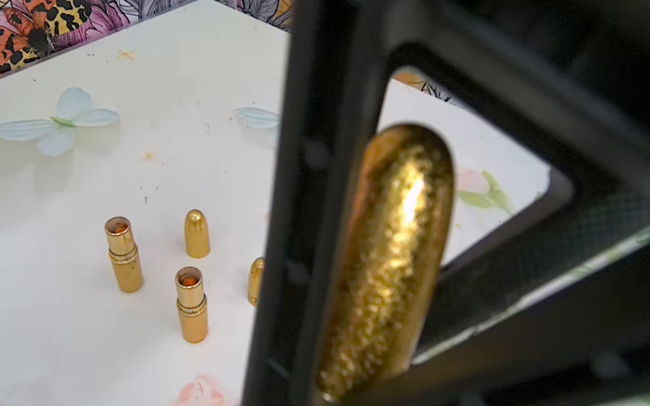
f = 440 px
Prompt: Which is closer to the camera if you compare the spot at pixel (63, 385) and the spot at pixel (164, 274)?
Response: spot at pixel (63, 385)

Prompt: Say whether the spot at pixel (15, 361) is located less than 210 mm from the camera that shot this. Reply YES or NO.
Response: NO

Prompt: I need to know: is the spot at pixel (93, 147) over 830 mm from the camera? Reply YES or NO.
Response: NO

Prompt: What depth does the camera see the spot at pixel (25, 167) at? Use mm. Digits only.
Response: 396

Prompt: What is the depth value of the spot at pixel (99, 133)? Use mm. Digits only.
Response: 446

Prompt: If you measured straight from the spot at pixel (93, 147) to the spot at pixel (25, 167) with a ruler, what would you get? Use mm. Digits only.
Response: 64

